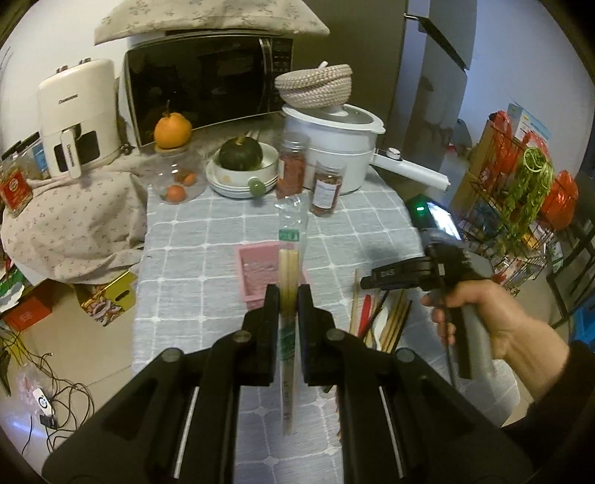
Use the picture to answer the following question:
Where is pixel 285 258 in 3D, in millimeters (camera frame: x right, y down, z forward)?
(-1, 13, 122)

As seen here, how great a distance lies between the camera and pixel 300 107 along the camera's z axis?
43.8 centimetres

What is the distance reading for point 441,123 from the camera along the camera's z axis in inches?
28.94

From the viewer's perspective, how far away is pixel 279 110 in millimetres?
616

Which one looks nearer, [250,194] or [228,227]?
[228,227]

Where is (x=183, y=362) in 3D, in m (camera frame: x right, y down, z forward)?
(-0.036, 0.044, 0.064)

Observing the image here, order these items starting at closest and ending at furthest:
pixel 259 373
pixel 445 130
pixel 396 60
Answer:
pixel 259 373
pixel 396 60
pixel 445 130

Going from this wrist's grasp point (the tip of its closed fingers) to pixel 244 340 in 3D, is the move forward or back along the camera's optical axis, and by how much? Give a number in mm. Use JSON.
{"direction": "back", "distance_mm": 56}

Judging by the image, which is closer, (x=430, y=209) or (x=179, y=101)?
(x=430, y=209)

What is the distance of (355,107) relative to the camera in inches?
20.60

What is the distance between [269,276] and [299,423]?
0.201 m

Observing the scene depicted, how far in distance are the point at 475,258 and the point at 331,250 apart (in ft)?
0.884

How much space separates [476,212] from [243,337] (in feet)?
2.362

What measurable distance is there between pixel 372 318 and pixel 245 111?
57.2 centimetres

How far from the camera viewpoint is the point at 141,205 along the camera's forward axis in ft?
1.622

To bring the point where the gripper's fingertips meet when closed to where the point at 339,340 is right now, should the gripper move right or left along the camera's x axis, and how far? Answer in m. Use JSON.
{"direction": "right", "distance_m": 0.019}

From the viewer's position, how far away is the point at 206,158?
554 mm

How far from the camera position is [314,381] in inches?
2.60

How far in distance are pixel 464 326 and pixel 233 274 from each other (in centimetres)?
32.7

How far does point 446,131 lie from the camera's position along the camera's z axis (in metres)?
0.856

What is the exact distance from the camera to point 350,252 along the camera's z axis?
40.8 cm

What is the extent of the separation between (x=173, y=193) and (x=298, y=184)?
0.274 metres

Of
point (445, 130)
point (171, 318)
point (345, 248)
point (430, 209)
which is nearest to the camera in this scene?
point (430, 209)

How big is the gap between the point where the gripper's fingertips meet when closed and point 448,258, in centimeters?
16.3

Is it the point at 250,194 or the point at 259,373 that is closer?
the point at 259,373

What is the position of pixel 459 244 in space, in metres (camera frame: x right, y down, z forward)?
(0.170, 0.010, 0.180)

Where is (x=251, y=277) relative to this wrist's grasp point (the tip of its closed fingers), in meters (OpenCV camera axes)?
(-0.048, 0.023, 0.168)
